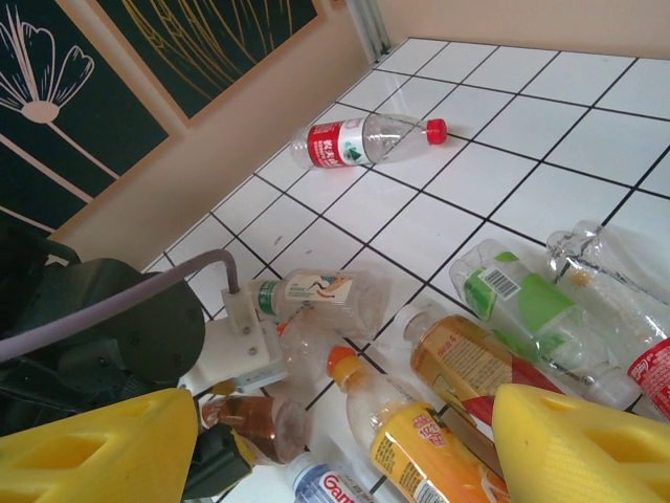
> Say how far the surface at 186,394 is from the surface at 307,394. I need it in mm.
343
> Which one is deeper in the image, the surface at 425,381 or the surface at 109,249?
surface at 109,249
> Depth to the surface at 186,394, please. I need it in mm.
89
